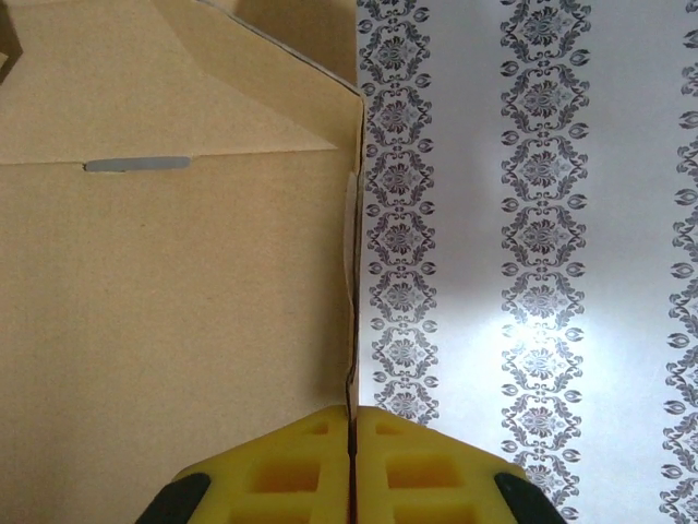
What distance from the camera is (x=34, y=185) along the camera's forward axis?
0.465 ft

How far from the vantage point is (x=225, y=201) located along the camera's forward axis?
13.5 cm

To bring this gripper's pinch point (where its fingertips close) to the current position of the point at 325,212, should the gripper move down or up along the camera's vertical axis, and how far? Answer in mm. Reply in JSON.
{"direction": "up", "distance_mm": 52}

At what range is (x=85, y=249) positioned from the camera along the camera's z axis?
140mm

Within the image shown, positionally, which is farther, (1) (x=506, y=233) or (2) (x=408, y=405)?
(2) (x=408, y=405)

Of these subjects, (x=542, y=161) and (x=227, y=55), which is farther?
(x=542, y=161)

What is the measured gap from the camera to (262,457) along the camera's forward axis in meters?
0.070

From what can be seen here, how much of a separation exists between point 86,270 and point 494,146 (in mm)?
349

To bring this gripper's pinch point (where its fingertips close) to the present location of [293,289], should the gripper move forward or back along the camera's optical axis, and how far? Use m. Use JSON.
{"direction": "forward", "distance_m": 0.041}

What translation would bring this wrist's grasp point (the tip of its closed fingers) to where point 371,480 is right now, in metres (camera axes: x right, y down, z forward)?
(0.003, -0.003, -0.030)

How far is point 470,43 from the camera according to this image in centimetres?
38.3

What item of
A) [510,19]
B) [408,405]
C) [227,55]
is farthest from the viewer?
[408,405]

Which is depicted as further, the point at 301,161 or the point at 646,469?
the point at 646,469

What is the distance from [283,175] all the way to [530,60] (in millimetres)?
331

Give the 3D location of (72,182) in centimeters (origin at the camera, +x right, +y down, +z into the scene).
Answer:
(-9.1, -2.8, 14.0)

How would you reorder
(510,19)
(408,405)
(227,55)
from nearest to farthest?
1. (227,55)
2. (510,19)
3. (408,405)

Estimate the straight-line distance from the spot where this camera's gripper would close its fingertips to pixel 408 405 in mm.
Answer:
386

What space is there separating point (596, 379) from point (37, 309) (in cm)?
41.9

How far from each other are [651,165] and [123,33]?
1.259ft

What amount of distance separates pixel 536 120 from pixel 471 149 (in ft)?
0.192

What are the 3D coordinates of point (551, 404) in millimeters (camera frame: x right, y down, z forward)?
(192, 130, 404)

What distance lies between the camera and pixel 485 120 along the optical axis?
15.30 inches

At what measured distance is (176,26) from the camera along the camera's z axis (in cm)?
12.8

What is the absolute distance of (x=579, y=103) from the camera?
1.179 ft

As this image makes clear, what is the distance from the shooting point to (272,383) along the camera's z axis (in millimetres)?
137

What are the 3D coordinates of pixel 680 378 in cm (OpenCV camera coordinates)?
(28.2, 9.5, 36.1)

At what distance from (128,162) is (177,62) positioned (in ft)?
0.114
